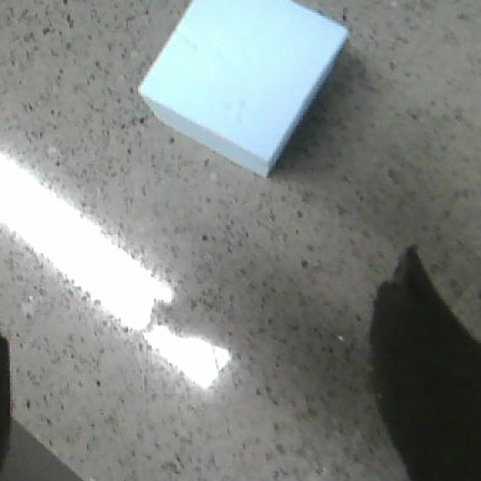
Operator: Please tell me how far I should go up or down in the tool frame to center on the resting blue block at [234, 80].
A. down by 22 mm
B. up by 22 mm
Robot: B
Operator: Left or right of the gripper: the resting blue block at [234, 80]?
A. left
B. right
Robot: B
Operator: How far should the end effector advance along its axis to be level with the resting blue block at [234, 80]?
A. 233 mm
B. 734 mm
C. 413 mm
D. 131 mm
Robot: D
